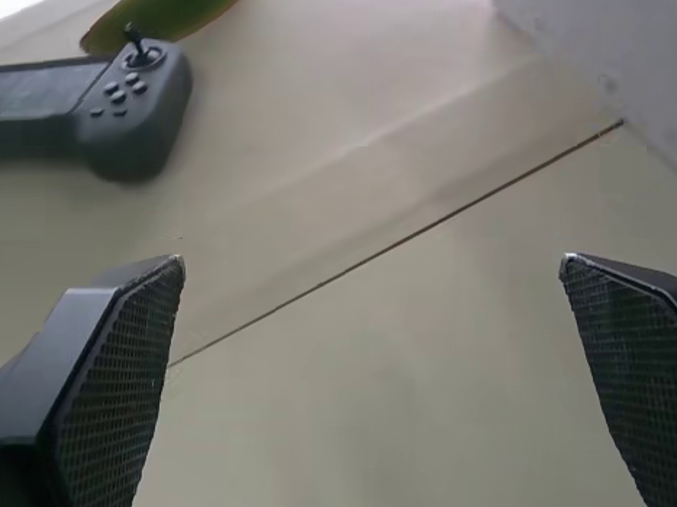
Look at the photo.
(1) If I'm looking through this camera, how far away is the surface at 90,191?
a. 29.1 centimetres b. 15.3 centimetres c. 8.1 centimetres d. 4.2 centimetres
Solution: a. 29.1 centimetres
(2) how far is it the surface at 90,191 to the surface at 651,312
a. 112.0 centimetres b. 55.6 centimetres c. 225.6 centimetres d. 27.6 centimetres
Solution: d. 27.6 centimetres
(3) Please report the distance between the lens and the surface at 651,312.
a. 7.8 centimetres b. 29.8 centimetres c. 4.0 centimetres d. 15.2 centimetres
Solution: a. 7.8 centimetres
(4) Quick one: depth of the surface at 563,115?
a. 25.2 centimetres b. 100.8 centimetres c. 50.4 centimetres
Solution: a. 25.2 centimetres
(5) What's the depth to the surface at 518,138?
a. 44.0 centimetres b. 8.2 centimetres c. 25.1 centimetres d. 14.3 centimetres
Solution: c. 25.1 centimetres
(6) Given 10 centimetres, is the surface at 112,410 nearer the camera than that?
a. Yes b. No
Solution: a. Yes
